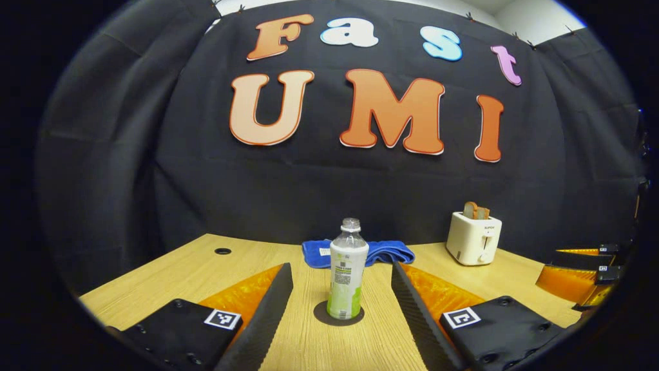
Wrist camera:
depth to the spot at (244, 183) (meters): 0.63
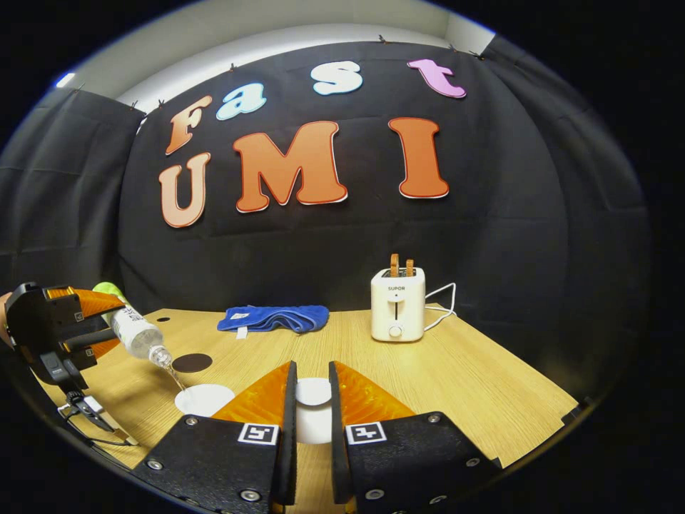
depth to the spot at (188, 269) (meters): 0.70
